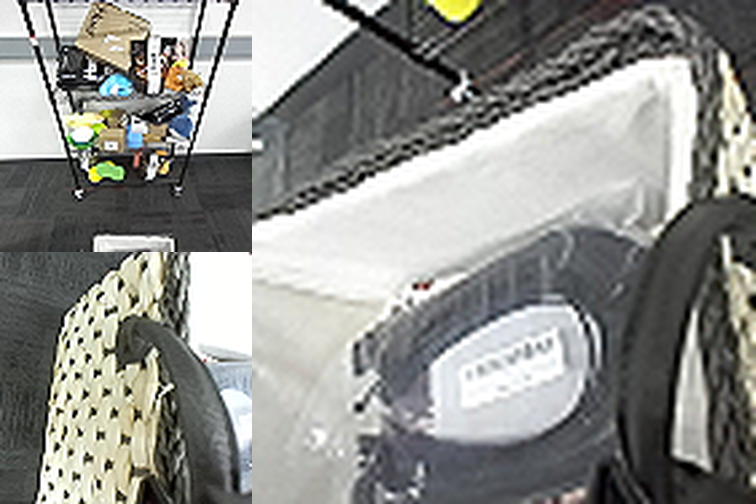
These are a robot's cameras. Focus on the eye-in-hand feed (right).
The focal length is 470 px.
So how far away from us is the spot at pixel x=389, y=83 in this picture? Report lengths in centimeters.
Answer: The spot at pixel x=389, y=83 sits about 150.2 cm away.
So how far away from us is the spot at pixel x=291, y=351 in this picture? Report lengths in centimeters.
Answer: The spot at pixel x=291, y=351 sits about 36.3 cm away.
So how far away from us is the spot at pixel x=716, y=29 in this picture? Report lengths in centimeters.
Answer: The spot at pixel x=716, y=29 sits about 76.5 cm away.
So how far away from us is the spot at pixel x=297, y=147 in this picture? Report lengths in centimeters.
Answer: The spot at pixel x=297, y=147 sits about 181.6 cm away.
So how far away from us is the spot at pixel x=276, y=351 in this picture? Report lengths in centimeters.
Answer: The spot at pixel x=276, y=351 sits about 35.8 cm away.
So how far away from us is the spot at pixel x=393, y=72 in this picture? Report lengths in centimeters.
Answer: The spot at pixel x=393, y=72 sits about 149.8 cm away.
